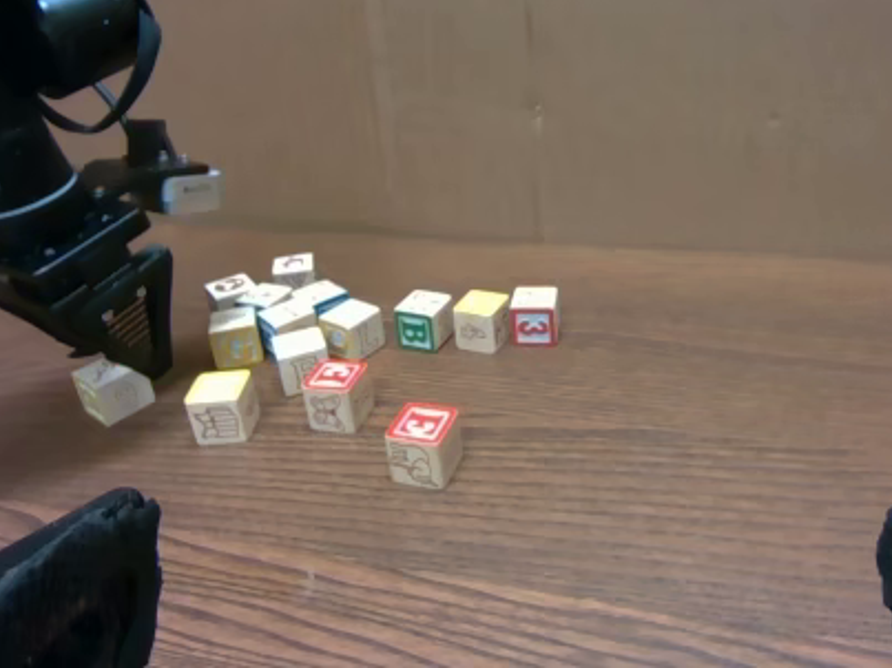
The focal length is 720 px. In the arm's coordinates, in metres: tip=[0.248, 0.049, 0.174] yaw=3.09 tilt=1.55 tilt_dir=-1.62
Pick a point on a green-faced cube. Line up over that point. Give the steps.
Green-faced cube: at (423, 310)
Where the gripper would land: below the image
Offset right in the image ≈ -0.088 m
Offset up in the image ≈ 0.354 m
Image right, in the arm's axes = (cos(yaw), sin(yaw)) = (cos(3.09), sin(3.09)) = (-0.999, 0.052)
Image up, in the arm's axes = (-sin(yaw), cos(yaw)) = (-0.052, -0.999)
Move = offset right · image right + offset up · image up = -0.088 · (-0.999, 0.052) + 0.354 · (-0.052, -0.999) = (0.070, -0.358) m
Target = tip + move = (0.248, 0.049) + (0.070, -0.358) = (0.318, -0.309) m
Distance to move = √(0.070² + (-0.358)²) = 0.365 m
Lined up already (within 0.02 m)? 0.365 ≥ 0.02, so no
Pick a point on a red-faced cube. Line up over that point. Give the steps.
Red-faced cube: at (536, 299)
Where the gripper would land: below the image
Offset right in the image ≈ -0.012 m
Offset up in the image ≈ 0.362 m
Image right, in the arm's axes = (cos(yaw), sin(yaw)) = (cos(3.09), sin(3.09)) = (-0.999, 0.052)
Image up, in the arm's axes = (-sin(yaw), cos(yaw)) = (-0.052, -0.999)
Move = offset right · image right + offset up · image up = -0.012 · (-0.999, 0.052) + 0.362 · (-0.052, -0.999) = (-0.007, -0.362) m
Target = tip + move = (0.248, 0.049) + (-0.007, -0.362) = (0.241, -0.313) m
Distance to move = √((-0.007)² + (-0.362)²) = 0.362 m
Lined up already (within 0.02 m)? 0.362 ≥ 0.02, so no
